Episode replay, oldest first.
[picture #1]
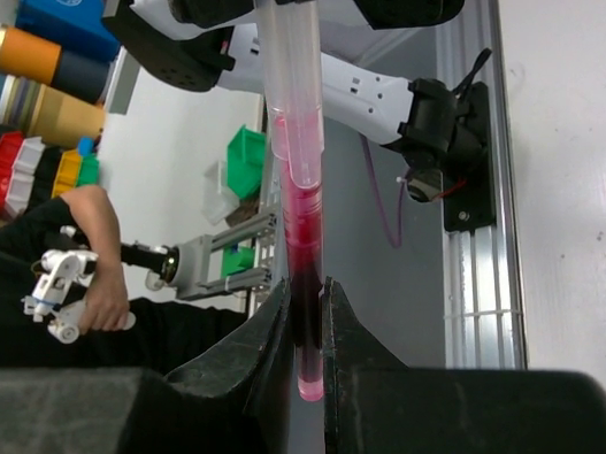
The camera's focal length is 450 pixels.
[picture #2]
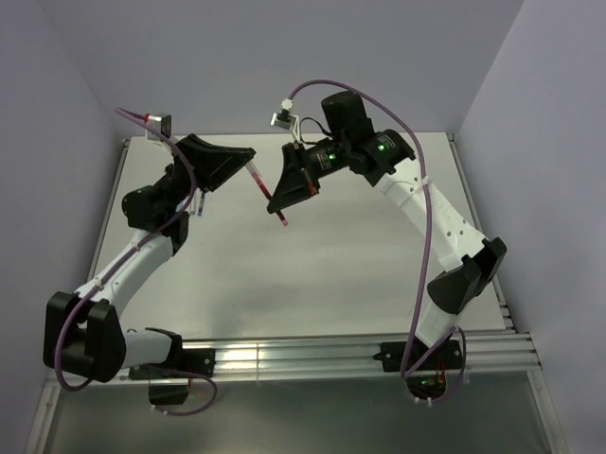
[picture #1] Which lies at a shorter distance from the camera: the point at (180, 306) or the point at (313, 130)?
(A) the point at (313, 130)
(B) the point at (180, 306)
A
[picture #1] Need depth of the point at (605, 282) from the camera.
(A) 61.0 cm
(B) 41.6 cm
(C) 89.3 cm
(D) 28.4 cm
B
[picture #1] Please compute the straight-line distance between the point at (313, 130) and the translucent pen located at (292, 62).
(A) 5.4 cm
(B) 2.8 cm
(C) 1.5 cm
C
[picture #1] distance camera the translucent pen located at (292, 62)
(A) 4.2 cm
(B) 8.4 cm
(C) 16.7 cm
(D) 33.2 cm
B
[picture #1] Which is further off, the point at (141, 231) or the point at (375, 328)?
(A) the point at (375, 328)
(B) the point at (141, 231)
B
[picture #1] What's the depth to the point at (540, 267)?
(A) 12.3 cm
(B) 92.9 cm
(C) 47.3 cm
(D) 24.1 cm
C
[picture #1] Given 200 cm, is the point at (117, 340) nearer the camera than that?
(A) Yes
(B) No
A
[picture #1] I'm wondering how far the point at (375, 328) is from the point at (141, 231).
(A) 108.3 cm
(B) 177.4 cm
B
